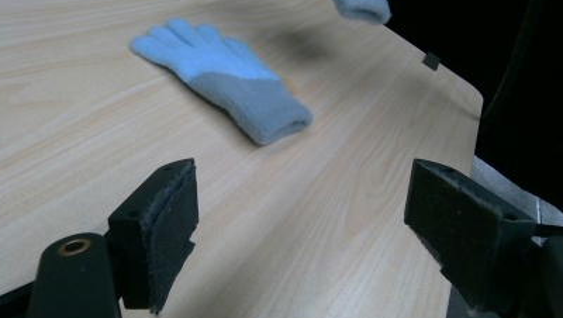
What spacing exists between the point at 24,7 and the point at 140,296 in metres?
0.228

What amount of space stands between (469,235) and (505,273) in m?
0.010

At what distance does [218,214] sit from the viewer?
0.158 metres

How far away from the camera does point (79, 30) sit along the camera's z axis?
0.202 meters

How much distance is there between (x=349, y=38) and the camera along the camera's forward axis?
361mm

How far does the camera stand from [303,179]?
0.640 feet

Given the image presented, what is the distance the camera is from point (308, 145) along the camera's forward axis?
21.7cm

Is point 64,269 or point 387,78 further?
point 387,78

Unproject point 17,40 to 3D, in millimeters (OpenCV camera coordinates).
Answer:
(-157, -71, 178)

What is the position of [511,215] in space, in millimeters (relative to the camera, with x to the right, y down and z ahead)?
(50, 12, 67)

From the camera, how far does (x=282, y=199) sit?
0.587ft

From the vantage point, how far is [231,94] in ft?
0.632

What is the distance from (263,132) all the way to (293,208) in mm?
48

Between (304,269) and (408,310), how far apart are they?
2.44 inches

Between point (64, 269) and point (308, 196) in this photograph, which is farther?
point (308, 196)

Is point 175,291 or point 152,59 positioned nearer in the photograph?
point 175,291

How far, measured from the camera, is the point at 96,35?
0.205 meters

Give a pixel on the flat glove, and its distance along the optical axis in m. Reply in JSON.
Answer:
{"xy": [220, 75], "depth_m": 0.206}
